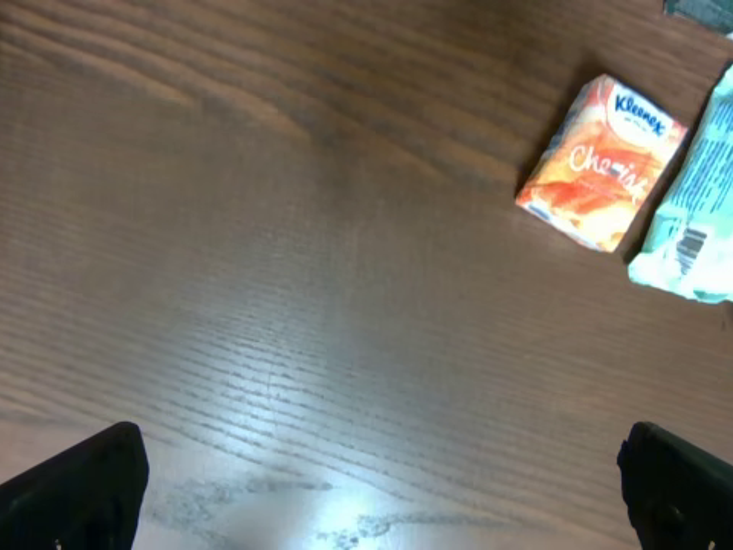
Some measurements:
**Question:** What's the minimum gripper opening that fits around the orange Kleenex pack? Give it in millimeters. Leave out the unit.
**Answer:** 53

